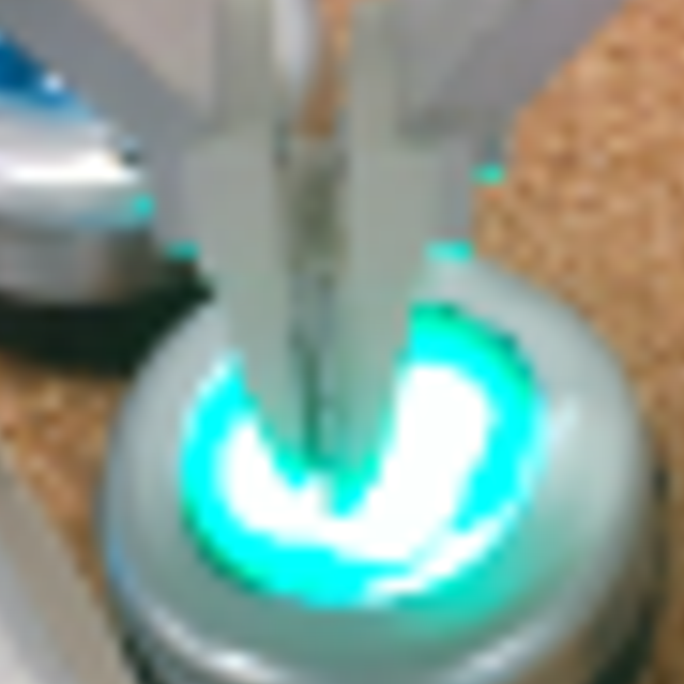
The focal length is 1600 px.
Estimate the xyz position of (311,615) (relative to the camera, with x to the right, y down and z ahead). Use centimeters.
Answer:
(-0.3, 3.0, 17.4)

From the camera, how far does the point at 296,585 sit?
0.575 ft

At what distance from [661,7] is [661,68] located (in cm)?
1.4

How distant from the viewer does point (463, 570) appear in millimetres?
175

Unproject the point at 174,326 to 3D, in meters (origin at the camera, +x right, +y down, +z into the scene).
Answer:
(-0.024, -0.002, 0.233)

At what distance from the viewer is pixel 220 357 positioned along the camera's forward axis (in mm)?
193

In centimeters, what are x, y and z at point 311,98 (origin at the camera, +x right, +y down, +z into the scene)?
(-0.4, -3.4, 22.7)

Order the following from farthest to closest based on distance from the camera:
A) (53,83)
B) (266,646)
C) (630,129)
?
(630,129) > (53,83) > (266,646)

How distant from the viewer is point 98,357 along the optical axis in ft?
0.773

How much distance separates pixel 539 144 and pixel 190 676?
0.114 metres

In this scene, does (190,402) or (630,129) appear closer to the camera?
(190,402)

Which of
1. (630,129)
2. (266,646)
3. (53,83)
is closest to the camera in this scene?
(266,646)

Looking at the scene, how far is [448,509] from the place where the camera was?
17.8cm

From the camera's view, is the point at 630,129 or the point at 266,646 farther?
the point at 630,129

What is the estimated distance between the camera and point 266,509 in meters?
0.180

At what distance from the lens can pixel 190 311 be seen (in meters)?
0.232

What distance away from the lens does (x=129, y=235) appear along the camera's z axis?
215mm

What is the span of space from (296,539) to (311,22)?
0.271 ft

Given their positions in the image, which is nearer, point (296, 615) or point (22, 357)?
point (296, 615)

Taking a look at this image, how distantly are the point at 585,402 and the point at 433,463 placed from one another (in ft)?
0.066

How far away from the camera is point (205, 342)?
0.195 metres

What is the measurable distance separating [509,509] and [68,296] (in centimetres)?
7.7
